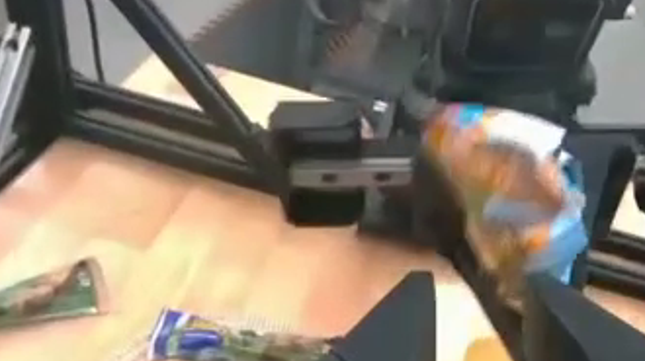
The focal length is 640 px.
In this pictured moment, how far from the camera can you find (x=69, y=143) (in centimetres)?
62.8

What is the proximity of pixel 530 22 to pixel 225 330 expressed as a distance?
0.32 metres

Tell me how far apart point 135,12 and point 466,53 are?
37.6cm

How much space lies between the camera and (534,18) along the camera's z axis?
210 mm

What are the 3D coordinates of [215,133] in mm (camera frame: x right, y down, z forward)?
(-99, -44, 634)

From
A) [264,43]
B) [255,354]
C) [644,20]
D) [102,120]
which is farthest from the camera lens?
[644,20]

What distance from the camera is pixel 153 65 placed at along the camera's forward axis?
2.324 ft

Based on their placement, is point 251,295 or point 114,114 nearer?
point 251,295

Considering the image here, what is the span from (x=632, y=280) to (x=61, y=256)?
1.617ft

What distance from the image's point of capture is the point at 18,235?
1.749 ft

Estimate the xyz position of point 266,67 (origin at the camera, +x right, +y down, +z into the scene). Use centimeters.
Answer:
(-18.5, -39.9, 230.8)

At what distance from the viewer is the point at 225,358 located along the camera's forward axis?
1.411ft

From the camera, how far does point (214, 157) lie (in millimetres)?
612

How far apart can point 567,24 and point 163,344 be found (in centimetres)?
34.6

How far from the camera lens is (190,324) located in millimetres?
457

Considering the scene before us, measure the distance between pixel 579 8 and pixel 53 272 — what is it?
1.342 feet

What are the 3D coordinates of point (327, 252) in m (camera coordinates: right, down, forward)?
(0.006, 0.064, 0.556)

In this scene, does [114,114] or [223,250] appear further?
[114,114]

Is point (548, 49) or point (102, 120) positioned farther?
point (102, 120)

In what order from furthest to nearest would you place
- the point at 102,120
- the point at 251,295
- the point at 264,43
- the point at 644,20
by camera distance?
1. the point at 644,20
2. the point at 264,43
3. the point at 102,120
4. the point at 251,295

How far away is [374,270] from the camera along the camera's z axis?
0.55 meters

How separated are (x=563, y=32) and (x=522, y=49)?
0.051 ft

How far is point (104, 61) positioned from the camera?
64.9 cm
